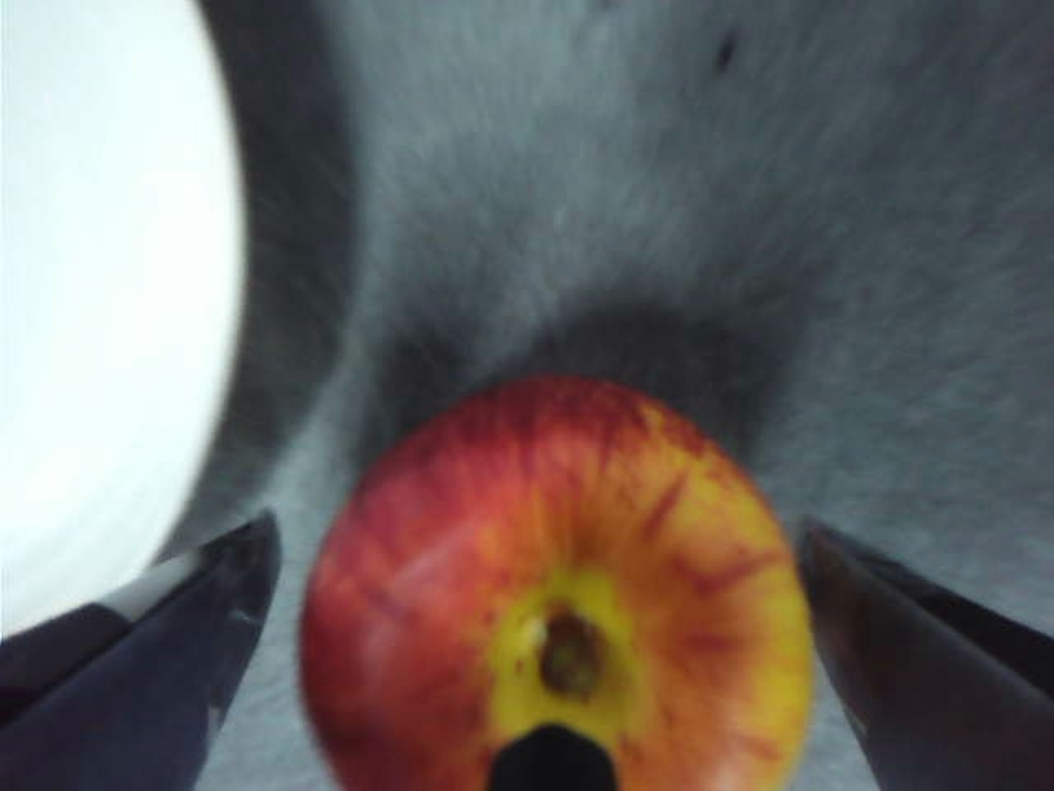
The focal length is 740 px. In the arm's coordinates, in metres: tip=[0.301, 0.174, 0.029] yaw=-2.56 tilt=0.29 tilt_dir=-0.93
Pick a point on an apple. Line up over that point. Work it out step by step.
Apple: at (560, 595)
Where the gripper would land: (539, 536)
Offset right in the picture ≈ 0.003 m
Offset up in the picture ≈ 0.005 m (as if seen from straight overhead; perspective puts the point's pixel below the landing spot)
Picture right, in the arm's axes = (cos(yaw), sin(yaw)) = (cos(-2.56), sin(-2.56)) = (-0.836, -0.549)
Picture up, in the arm's axes = (-sin(yaw), cos(yaw)) = (0.549, -0.836)
Move = offset right × picture right + offset up × picture up = 0.003 × (-0.836, -0.549) + 0.005 × (0.549, -0.836) = (0.000, -0.006) m
Target = tip + move = (0.301, 0.174) + (0.000, -0.006) = (0.301, 0.168) m
Length of the move = √(0.000² + (-0.006)²) = 0.006 m
Lined up before moving (within 0.02 m)? 0.006 < 0.02, so yes
